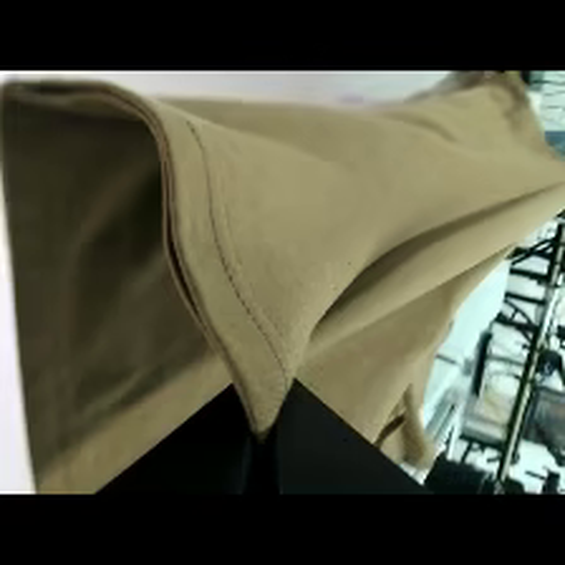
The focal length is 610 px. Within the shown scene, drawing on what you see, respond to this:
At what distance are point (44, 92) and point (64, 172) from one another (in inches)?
0.96

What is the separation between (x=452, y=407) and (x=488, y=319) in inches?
7.89

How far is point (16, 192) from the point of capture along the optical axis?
176 millimetres

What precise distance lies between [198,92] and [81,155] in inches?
2.60

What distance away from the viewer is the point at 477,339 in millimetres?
1083

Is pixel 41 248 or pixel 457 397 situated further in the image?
pixel 457 397

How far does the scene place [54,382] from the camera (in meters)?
0.206

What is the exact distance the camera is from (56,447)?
0.215 metres

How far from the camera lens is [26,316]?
190mm

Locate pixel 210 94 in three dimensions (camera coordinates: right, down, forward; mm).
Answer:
(-21, -79, 242)

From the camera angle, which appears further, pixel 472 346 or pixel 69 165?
pixel 472 346

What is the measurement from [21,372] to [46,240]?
4.4 cm

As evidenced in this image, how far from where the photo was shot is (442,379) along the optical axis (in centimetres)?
91.3

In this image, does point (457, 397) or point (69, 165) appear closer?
point (69, 165)

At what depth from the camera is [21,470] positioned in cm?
20.6

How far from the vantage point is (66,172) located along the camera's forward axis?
0.611ft

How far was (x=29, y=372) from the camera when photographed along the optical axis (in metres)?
0.197

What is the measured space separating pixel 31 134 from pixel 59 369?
0.257 feet

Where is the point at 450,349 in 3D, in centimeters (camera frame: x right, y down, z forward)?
(28.1, 8.6, 91.1)

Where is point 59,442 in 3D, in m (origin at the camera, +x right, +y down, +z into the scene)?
(-0.073, 0.053, 0.215)

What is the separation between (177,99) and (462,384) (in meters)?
0.951
